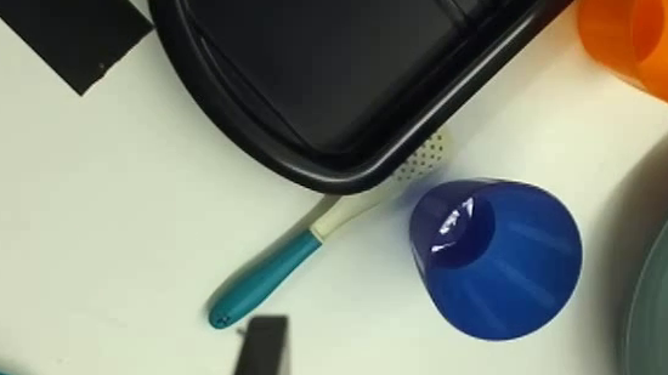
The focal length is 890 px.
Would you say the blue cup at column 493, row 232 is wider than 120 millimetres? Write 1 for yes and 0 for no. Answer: 0
